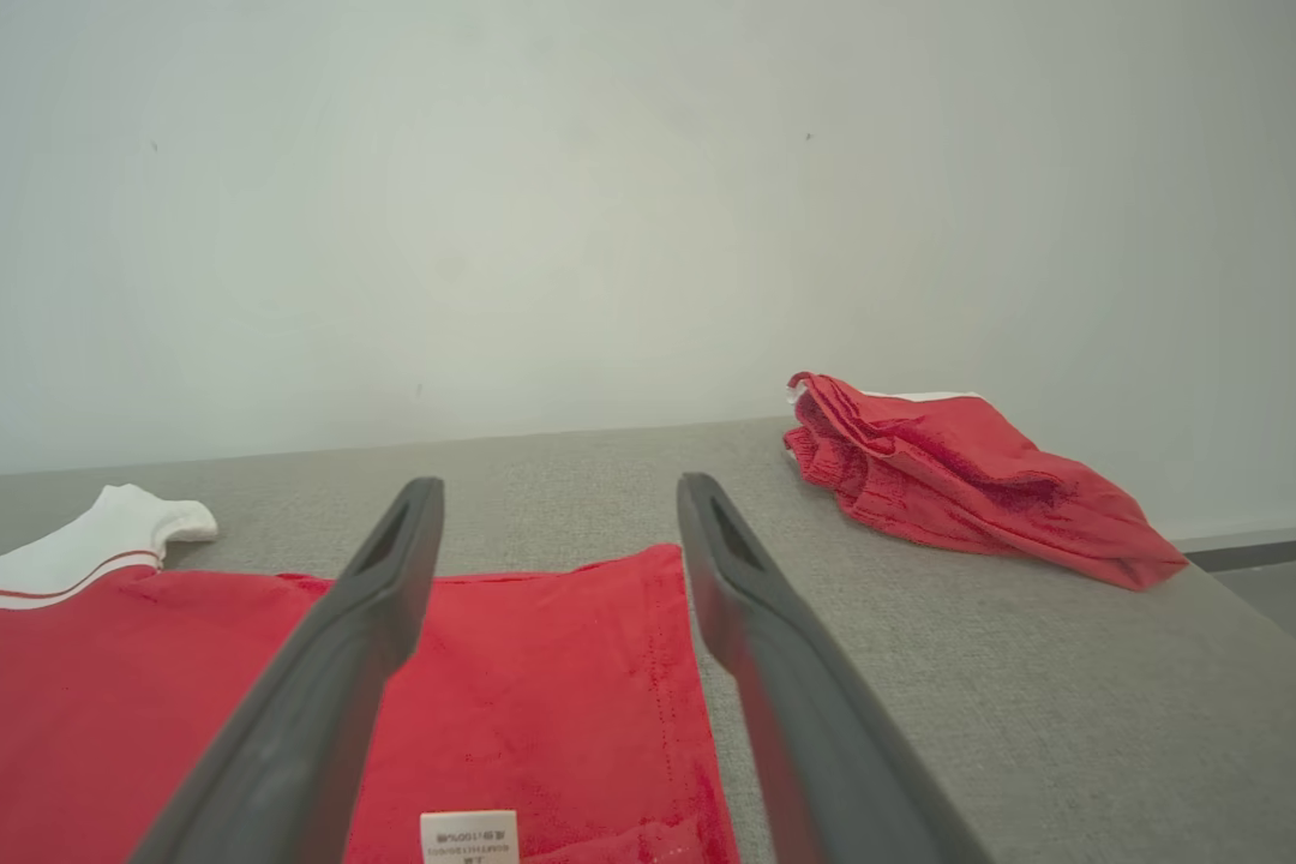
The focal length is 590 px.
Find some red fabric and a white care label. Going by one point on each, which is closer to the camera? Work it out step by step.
Red fabric: pixel (934, 472), depth: about 28.6 cm
White care label: pixel (480, 829), depth: about 15.8 cm
Depths: 15.8 < 28.6
Closer: white care label
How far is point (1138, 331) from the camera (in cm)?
60.4
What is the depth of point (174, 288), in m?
0.566
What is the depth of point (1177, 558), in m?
0.268
